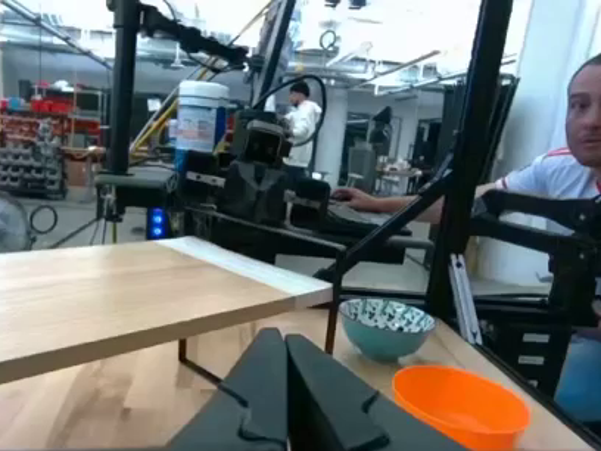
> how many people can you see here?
two people
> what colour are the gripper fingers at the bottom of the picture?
they're a dark grey, almost black.
> How much must you move, and which ways, to put your fingers on the orange bowl at (x=461, y=406)? Use a full sentence.
The displacement from the fingertips to the orange bowl at (x=461, y=406) in the end-effector frame is 19.7 cm to the right, 22.3 cm down and 28.9 cm forward.
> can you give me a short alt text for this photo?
robot gripper over a wooden table in a workshop
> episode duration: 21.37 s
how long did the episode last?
the episode lasted 21.37 s.
